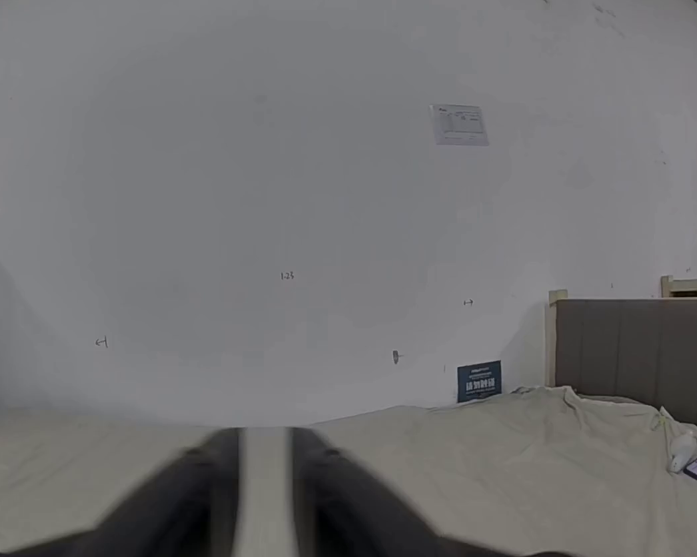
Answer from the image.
How far off is point (542,524) from whoever took this picture? -> 49.1 cm
I'd like the distance from the camera to point (310,348). -> 118.1 cm
Distance of point (446,344) from the lens? -> 126.1 cm
camera to point (467,27) longer than camera to point (163,79)? -> yes
For this image, determine the depth of point (74,311). -> 104.7 cm
i need the depth for point (572,330) -> 113.7 cm
how far is it point (467,27) to point (310,348) -> 144.4 cm
